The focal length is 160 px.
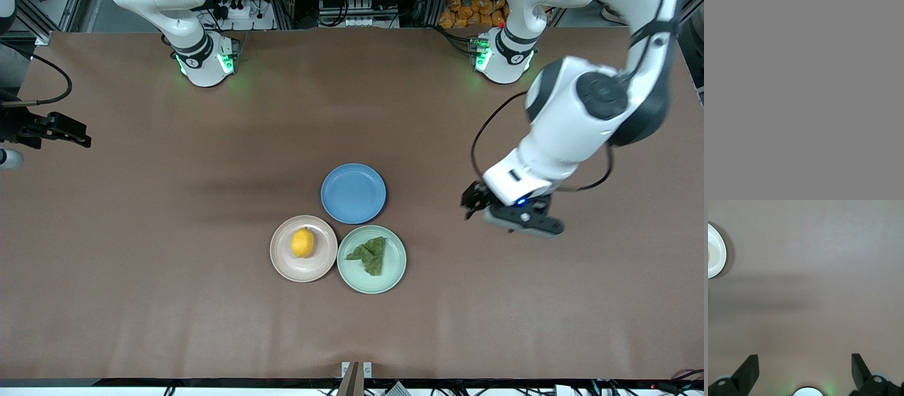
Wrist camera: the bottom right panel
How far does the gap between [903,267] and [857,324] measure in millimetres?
268

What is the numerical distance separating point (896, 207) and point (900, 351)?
1.766 feet

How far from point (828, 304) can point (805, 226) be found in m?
0.286

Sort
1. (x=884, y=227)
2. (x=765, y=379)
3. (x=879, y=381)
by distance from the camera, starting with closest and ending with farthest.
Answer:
1. (x=879, y=381)
2. (x=884, y=227)
3. (x=765, y=379)

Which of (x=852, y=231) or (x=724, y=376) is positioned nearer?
(x=852, y=231)

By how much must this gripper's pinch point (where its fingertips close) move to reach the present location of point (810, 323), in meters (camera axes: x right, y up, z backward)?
(0.019, -0.036, -0.446)

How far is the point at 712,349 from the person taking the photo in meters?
0.662

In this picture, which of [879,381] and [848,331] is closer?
[879,381]

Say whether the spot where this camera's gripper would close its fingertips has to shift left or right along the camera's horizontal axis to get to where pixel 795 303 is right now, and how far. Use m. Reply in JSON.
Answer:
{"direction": "left", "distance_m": 0.038}

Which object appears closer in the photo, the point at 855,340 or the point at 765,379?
the point at 855,340

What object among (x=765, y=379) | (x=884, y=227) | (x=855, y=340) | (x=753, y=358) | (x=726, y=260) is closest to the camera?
(x=753, y=358)

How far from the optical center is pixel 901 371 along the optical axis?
638 mm

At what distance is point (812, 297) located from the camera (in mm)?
587

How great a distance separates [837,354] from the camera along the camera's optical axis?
0.634 metres

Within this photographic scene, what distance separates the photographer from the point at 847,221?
51.9 cm

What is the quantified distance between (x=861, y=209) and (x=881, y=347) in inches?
20.52

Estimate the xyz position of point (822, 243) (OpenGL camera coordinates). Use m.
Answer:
(0.057, 0.187, -0.541)

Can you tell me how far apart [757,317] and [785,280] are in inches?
7.03

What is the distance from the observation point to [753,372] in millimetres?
140

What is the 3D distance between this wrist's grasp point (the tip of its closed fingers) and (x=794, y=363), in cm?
53.6

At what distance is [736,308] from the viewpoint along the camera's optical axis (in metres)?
0.615

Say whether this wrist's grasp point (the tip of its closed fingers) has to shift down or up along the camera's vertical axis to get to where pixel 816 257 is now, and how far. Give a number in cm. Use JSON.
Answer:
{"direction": "up", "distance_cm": 20.4}

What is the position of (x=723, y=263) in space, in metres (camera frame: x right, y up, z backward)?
(-0.283, 0.118, -0.561)

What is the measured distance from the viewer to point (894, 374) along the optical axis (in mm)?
644

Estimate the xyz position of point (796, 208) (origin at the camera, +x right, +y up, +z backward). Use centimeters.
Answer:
(-3.0, 29.6, -51.9)

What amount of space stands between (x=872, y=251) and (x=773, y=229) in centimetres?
34.9

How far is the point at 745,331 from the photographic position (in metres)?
0.635
